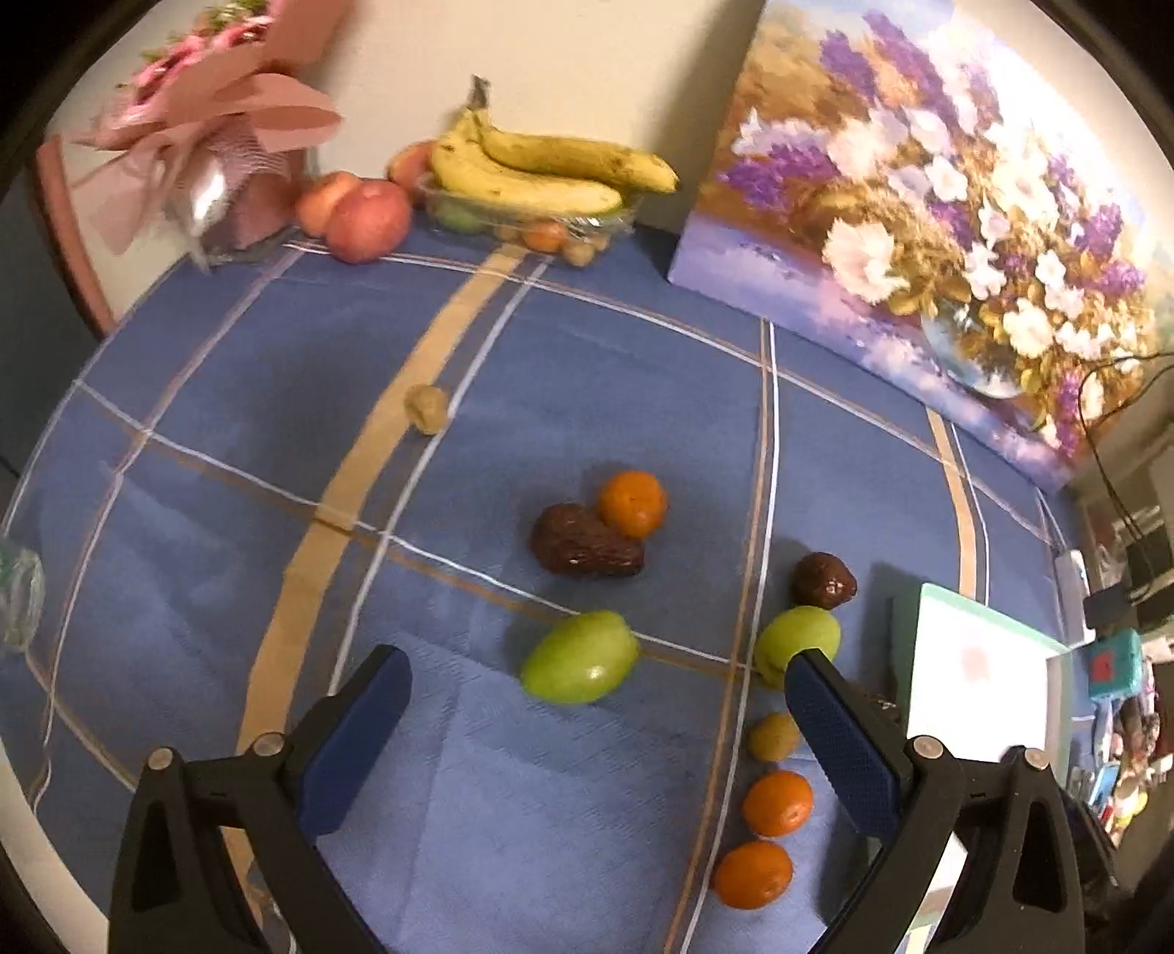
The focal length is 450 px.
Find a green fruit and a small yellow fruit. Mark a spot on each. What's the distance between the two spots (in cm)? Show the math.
Green fruit: at (585, 657), depth: about 17.7 cm
Small yellow fruit: at (776, 737), depth: about 18.6 cm
Gap across the image: about 10.4 cm
Depth gap = 18.6 - 17.7 = 0.9 cm
Straight-line distance = sqrt(gap across the image^2 + depth gap^2) = sqrt(10.4^2 + 0.9^2) = 10.4 cm
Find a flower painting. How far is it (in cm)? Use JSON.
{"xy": [919, 203], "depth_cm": 22.4}
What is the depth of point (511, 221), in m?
0.31
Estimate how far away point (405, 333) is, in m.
0.27
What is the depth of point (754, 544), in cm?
25.0
